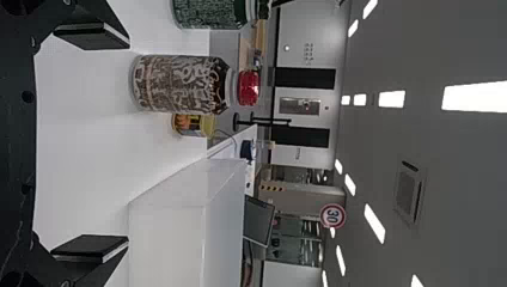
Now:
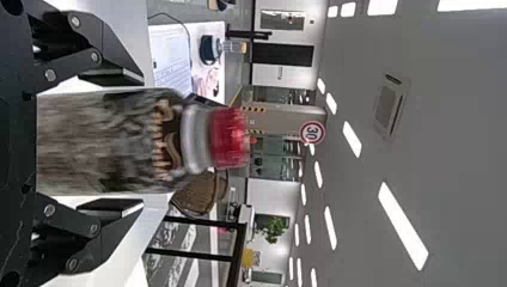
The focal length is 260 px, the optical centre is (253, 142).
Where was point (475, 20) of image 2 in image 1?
[477, 120]
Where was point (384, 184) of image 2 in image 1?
[416, 278]
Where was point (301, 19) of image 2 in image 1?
[317, 106]
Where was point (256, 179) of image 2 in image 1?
[273, 263]
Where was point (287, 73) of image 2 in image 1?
[305, 153]
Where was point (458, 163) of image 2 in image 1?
[492, 258]
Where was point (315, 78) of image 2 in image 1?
[332, 159]
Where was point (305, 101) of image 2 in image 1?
[323, 179]
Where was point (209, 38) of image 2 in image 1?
[249, 144]
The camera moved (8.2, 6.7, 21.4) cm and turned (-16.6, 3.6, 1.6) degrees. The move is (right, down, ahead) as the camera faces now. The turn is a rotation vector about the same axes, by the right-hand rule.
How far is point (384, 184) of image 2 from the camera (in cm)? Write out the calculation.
In image 1: (416, 278)
Lens distortion: small
With the camera's turn undone = (416, 278) rotated by (16.6, -3.6, -1.6) degrees = (383, 186)
Disparity in y = 186 - 184 = 2 px, too small to triangulate
Estimated depth ≈ 366.8 cm
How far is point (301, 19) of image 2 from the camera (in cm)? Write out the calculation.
In image 1: (317, 106)
Lens distortion: small
With the camera's turn undone = (317, 106) rotated by (16.6, -3.6, -1.6) degrees = (302, 23)
Disparity in y = 23 - 19 = 4 px, too small to triangulate
Estimated depth ≈ 955.6 cm
